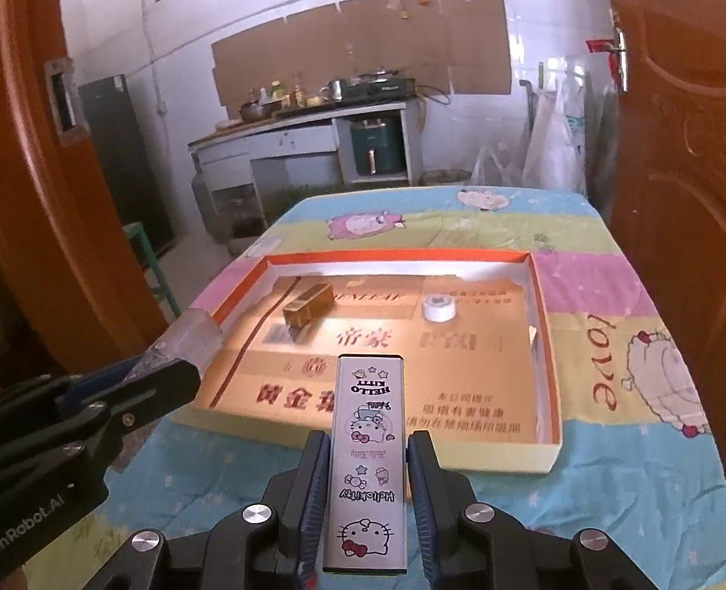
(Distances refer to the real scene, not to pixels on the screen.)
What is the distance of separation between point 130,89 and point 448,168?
2509 mm

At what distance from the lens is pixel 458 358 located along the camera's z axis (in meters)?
0.28

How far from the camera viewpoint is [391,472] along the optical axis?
106 mm

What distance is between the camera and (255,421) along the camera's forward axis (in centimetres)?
23.1

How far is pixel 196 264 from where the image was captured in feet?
7.47

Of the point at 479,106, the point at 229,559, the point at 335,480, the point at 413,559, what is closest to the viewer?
the point at 229,559

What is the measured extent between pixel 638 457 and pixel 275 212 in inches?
82.79

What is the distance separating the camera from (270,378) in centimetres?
30.1

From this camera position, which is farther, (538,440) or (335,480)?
(538,440)

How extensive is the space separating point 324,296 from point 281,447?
165mm

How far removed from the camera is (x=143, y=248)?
1.51 meters

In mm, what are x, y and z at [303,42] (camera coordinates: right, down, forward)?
(-356, -1529, 1859)

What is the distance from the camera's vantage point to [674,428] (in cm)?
18.7

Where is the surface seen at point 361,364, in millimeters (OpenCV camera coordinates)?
(-1, 26, 136)

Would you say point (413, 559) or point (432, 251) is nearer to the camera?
point (413, 559)

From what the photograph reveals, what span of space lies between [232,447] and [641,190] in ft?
3.25

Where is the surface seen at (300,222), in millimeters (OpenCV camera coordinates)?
(-105, -122, 618)

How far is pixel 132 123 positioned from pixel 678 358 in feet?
10.22

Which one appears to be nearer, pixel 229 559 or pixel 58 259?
pixel 229 559

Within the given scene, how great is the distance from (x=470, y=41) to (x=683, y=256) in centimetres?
170.5

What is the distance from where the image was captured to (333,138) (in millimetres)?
1673

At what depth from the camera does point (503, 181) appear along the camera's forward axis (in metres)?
1.27

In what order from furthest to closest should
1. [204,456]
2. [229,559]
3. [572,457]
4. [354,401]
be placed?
[204,456]
[572,457]
[354,401]
[229,559]
